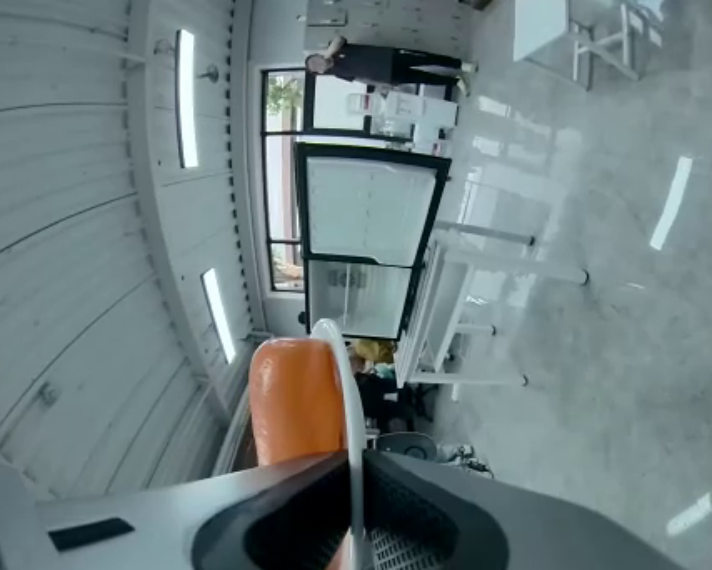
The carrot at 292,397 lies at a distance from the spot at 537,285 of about 1.60 meters.
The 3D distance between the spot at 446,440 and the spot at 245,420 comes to 2.86 meters.
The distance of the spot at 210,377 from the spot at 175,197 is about 2.07 meters.
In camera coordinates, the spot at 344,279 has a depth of 1.29 meters.
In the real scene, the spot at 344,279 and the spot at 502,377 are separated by 1.06 meters, point to point.
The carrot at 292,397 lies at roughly 0.11 meters from the camera.
